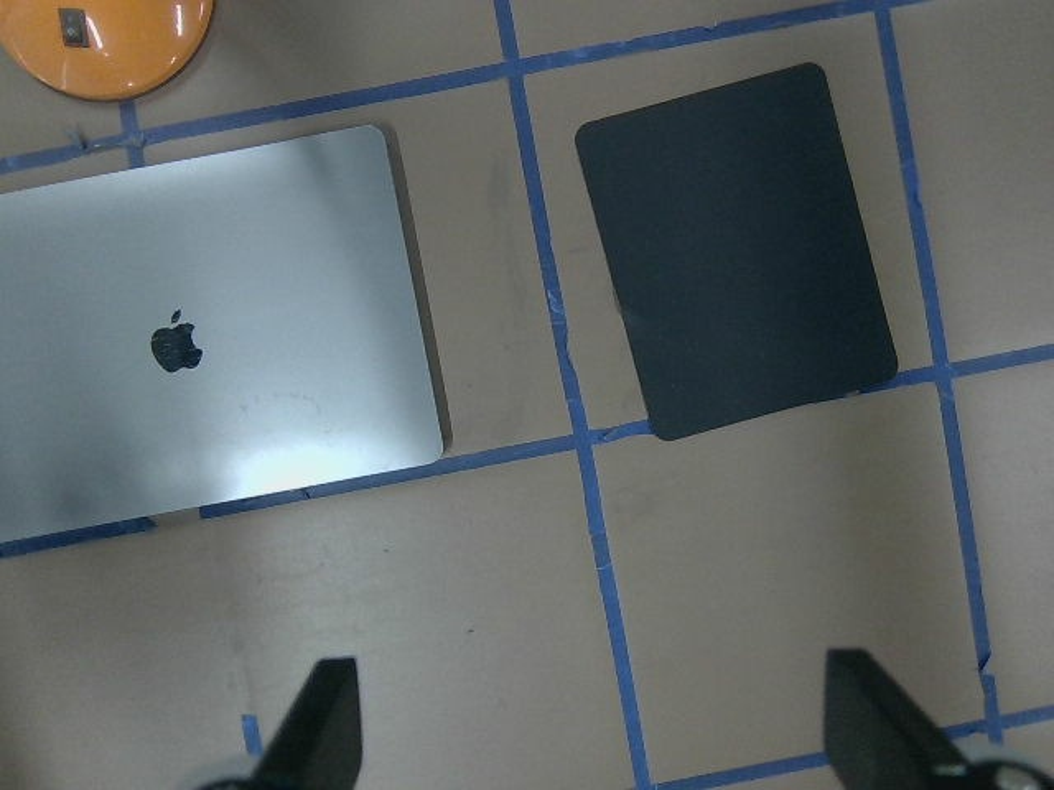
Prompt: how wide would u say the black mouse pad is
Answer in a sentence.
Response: From the image, the width of the black mouse pad is estimated at 16.1 centimeters.

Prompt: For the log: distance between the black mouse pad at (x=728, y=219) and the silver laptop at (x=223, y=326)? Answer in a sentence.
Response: A string stretched from the black mouse pad at (x=728, y=219) to the silver laptop at (x=223, y=326) would measure 32.4 centimeters.

